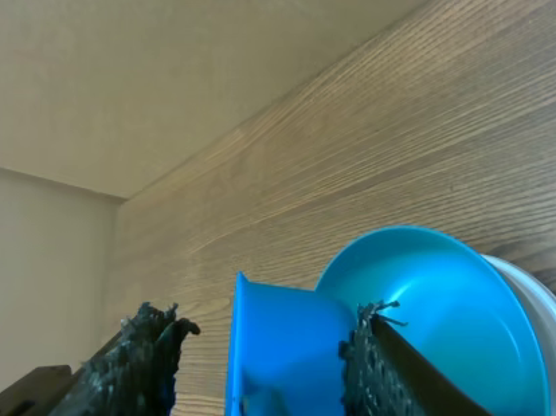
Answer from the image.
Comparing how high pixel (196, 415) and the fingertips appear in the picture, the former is lower.
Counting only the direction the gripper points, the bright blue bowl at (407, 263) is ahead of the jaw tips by 19 cm.
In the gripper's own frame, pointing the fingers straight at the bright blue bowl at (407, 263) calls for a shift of 10 cm to the right and 12 cm down.
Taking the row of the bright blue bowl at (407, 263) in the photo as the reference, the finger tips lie below it.
